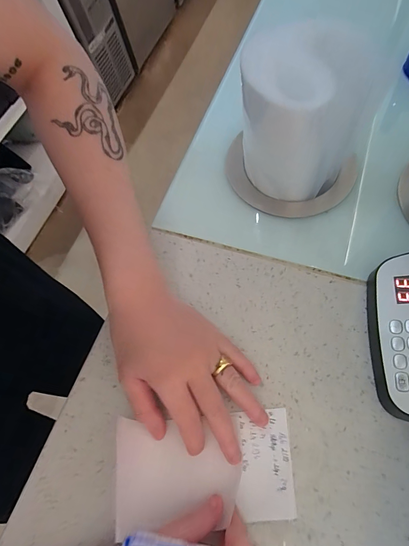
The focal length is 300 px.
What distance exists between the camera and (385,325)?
0.784ft

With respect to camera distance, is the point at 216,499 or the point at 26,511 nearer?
the point at 216,499

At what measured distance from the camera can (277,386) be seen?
25.8 cm

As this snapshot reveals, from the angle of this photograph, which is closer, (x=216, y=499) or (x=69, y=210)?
(x=216, y=499)

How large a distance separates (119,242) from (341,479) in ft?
0.873

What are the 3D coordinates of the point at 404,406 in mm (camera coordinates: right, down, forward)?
(156, 105, 210)

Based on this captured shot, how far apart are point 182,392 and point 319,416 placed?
0.389ft

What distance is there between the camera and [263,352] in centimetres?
27.2

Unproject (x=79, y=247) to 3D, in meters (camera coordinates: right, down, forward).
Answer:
(-0.505, -0.096, 1.391)

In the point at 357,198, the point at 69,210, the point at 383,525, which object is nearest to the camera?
the point at 383,525

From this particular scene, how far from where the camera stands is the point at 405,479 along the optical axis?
0.688 ft

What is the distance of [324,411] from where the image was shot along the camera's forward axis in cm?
24.2

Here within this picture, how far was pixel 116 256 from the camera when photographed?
268mm

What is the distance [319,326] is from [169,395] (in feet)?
0.478

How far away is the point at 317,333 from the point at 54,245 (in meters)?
1.330

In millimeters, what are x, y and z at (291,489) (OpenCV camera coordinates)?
(69, 171, 221)

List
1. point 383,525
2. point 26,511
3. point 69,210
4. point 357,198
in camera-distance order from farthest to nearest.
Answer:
point 69,210
point 357,198
point 26,511
point 383,525

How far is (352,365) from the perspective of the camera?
0.827ft

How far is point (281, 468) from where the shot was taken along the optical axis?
0.752 ft

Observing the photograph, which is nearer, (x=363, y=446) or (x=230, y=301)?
(x=363, y=446)

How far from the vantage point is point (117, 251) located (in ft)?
0.884

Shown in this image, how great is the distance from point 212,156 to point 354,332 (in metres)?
0.307

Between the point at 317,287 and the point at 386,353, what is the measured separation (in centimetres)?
8.7
